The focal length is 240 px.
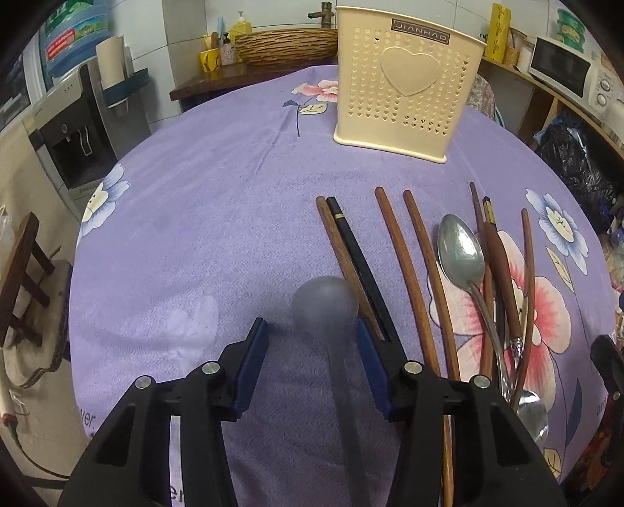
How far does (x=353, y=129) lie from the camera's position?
0.222 meters

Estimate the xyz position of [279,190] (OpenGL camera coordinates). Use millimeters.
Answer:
(-28, 58, -188)

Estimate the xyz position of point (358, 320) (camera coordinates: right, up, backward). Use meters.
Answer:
(0.022, -0.029, -0.114)

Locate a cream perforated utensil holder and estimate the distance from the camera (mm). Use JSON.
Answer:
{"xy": [406, 78], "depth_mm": 159}

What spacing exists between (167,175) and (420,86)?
0.267 metres

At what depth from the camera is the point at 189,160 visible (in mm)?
222

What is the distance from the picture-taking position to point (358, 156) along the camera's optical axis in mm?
222

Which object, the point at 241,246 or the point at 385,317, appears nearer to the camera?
the point at 385,317

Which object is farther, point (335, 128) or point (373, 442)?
point (335, 128)

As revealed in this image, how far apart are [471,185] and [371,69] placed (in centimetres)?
15.4

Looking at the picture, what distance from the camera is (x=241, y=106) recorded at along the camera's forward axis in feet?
1.022

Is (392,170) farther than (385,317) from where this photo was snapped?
Yes

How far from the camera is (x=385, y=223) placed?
0.170 metres

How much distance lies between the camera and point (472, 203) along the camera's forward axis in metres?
0.190

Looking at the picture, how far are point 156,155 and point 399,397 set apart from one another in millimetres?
333

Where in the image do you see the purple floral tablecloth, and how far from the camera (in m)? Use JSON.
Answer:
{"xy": [218, 218], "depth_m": 0.171}

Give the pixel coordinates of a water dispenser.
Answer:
(86, 129)

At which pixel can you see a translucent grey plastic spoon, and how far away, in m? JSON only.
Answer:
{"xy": [326, 308], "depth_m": 0.129}

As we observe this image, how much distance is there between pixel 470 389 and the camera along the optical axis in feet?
0.197

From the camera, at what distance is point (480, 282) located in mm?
138

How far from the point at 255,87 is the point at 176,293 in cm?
44.3

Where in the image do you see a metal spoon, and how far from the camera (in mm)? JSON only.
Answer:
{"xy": [462, 254], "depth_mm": 136}

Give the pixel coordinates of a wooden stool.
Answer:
[23,269]
